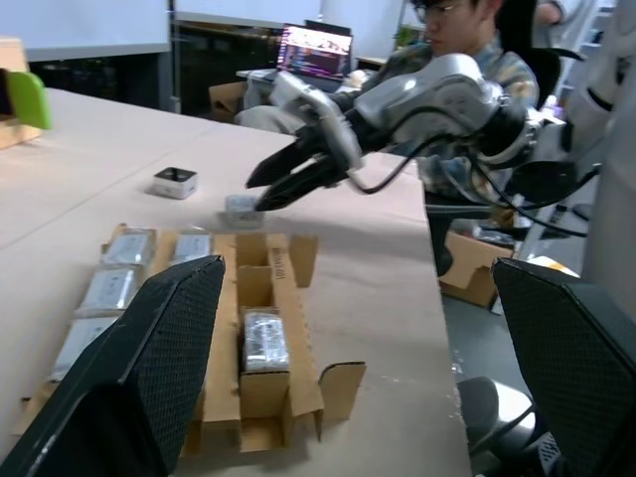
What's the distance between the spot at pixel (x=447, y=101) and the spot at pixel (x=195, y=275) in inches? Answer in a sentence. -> My estimate is 13.1 in.
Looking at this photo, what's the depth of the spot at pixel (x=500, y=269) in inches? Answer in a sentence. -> It's 3.9 in away.
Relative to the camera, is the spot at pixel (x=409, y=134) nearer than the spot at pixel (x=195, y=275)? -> no
